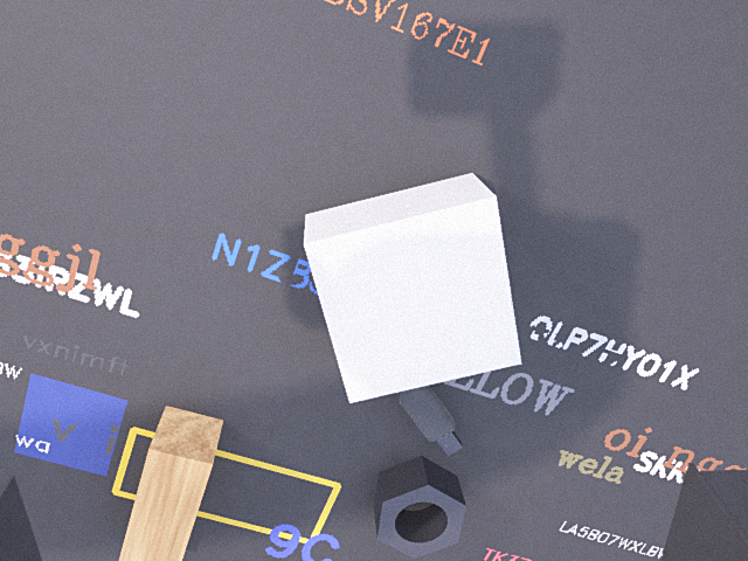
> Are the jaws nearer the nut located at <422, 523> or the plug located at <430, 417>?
The plug
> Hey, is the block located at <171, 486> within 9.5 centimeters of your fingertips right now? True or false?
False
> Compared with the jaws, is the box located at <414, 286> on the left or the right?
Right
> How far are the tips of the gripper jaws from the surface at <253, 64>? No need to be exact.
18 centimeters
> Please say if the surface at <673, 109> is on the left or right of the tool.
Right
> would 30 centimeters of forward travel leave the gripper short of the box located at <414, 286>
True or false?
False
